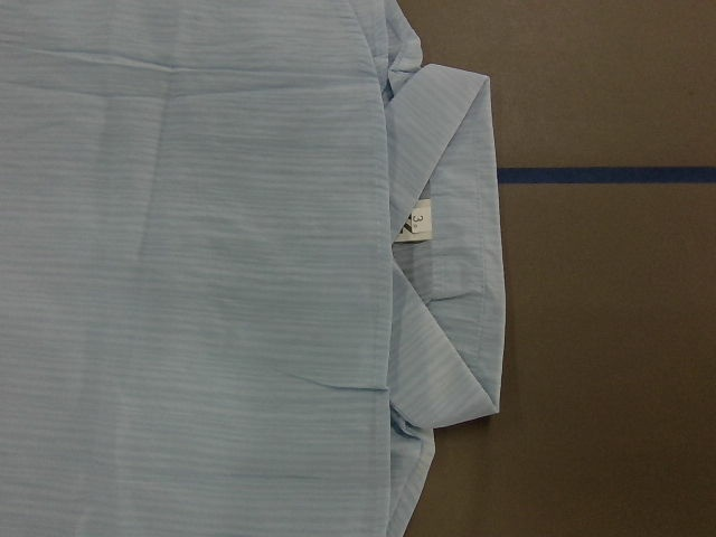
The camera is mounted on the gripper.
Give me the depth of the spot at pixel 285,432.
29.4 cm
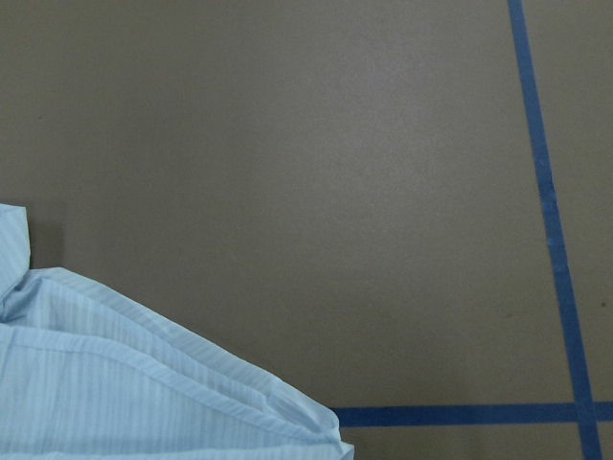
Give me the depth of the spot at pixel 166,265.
26.1 cm
